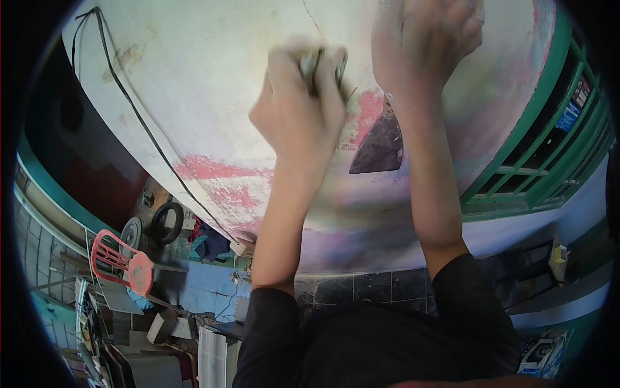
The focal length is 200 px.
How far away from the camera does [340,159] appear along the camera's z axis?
1.017 feet

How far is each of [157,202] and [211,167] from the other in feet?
8.050

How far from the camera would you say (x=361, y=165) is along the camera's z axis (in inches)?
11.61

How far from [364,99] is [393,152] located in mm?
100

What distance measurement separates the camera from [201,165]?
319mm

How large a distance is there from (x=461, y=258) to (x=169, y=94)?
19.20 inches

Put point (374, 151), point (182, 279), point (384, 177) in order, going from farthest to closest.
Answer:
point (182, 279) > point (384, 177) > point (374, 151)

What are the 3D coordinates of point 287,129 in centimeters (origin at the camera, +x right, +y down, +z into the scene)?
(-2.5, -5.4, 15.9)

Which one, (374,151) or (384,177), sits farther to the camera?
(384,177)

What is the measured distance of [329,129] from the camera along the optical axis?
17.4 centimetres

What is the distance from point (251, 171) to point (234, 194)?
0.335ft

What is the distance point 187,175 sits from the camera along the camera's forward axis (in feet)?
1.129

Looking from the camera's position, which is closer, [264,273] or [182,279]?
[264,273]

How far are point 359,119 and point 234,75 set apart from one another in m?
0.162

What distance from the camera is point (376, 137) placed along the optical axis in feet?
0.820

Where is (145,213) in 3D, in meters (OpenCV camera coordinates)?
(-2.197, 0.240, 1.812)

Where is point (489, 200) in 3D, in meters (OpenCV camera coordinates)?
(0.606, 0.021, 0.509)

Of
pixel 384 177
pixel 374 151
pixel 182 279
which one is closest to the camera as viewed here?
pixel 374 151

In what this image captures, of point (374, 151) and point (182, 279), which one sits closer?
point (374, 151)

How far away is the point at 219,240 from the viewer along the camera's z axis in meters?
1.148

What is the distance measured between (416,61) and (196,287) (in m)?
1.985

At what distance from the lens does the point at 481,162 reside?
29.9 cm

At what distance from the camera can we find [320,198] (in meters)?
0.411
